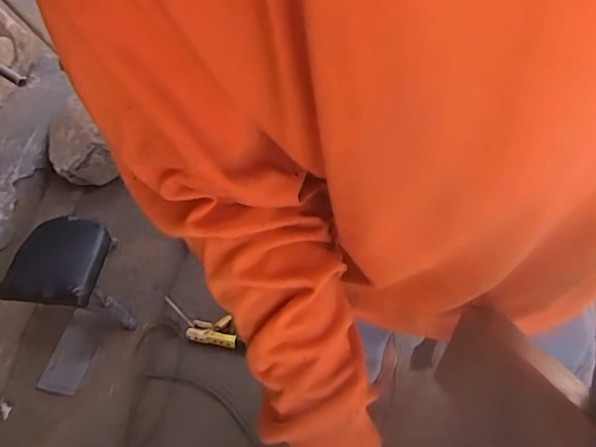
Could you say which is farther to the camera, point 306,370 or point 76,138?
point 76,138

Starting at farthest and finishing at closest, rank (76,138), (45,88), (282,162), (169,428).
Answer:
(45,88), (76,138), (169,428), (282,162)

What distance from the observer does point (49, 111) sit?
4.931 feet

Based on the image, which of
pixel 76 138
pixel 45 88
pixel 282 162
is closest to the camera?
pixel 282 162

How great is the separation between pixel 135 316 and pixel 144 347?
10.0cm

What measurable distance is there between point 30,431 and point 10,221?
1.678ft

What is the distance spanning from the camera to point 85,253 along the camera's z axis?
3.877 ft

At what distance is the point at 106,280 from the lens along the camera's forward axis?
1.352 meters

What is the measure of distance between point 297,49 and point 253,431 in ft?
3.518

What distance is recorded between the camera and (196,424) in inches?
45.21

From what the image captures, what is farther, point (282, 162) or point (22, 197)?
point (22, 197)

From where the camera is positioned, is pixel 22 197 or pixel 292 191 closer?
pixel 292 191

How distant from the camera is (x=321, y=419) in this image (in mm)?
316

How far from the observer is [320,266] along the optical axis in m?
0.323

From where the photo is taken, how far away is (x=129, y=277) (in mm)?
1385

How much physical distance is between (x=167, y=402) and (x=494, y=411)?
0.955 m

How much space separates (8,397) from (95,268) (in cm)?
37.4

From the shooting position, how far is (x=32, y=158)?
4.718 feet

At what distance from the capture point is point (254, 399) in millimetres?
1155

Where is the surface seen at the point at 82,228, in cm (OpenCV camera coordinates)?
(-49.5, 0.5, 121.1)

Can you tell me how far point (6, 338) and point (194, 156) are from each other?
1275mm

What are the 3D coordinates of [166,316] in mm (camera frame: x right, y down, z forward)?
(-324, 227, 1305)

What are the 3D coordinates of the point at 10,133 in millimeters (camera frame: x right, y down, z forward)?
(-801, -262, 1454)
